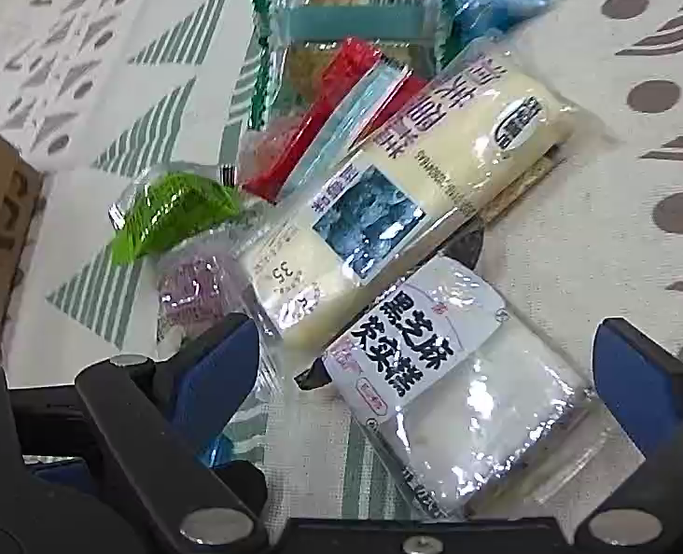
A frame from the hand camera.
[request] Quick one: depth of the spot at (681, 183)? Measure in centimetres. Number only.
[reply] 18.6
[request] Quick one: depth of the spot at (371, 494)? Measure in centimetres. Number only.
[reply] 19.4
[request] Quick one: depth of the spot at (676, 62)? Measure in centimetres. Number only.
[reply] 20.4
